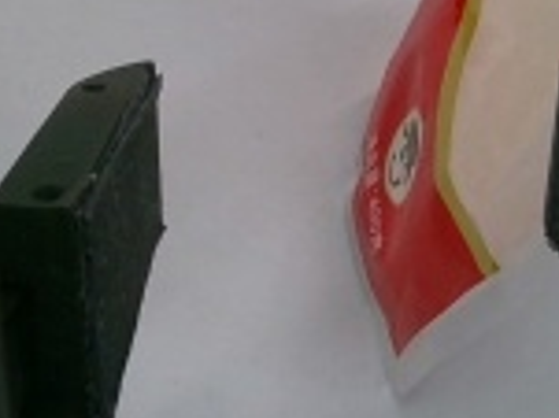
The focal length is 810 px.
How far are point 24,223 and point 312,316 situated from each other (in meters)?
0.131

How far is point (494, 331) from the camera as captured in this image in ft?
0.692

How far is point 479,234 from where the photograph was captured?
154mm

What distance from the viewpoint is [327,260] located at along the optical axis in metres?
0.208

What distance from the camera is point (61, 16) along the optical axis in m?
0.221

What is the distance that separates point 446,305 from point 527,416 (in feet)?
0.188

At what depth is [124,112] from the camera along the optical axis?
3.70 inches

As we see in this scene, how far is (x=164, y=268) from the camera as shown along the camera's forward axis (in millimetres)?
197

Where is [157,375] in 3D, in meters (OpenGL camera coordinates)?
(-0.027, -0.037, -0.186)

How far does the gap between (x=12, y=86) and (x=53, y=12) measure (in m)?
0.027

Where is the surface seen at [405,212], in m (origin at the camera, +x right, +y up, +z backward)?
(0.027, 0.000, -0.175)

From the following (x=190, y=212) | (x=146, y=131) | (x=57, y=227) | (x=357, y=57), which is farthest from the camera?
(x=357, y=57)

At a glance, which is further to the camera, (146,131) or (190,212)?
(190,212)

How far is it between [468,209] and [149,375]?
0.264 ft

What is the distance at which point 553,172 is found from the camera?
109 millimetres

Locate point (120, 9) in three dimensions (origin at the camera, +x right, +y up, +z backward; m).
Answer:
(-0.046, 0.058, -0.227)

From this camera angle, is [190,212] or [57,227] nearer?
[57,227]

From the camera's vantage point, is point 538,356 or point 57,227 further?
point 538,356

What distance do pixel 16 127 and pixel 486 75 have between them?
0.386 ft

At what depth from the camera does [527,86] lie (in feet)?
0.498

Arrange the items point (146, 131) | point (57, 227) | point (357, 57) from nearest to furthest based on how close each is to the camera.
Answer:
point (57, 227), point (146, 131), point (357, 57)

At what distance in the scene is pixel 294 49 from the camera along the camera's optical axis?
236 millimetres

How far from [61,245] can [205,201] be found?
0.132m
